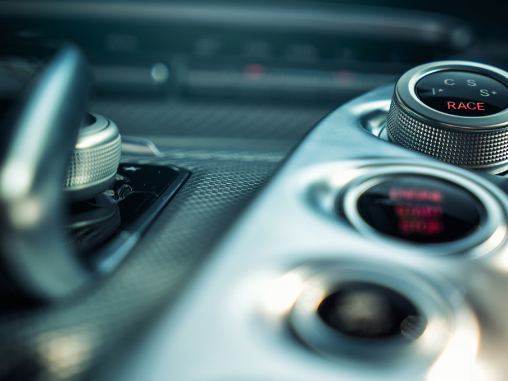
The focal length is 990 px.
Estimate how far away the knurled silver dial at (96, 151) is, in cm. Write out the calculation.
Edges: (98, 114), (72, 201)
True span ≈ 2.2 cm
Span in pixels = √((98 - 72)² + (201 - 114)²) = 91 px
Depth = focal length × true span / span in pixels = 990 × 2.2 / 91 = 23.9 cm
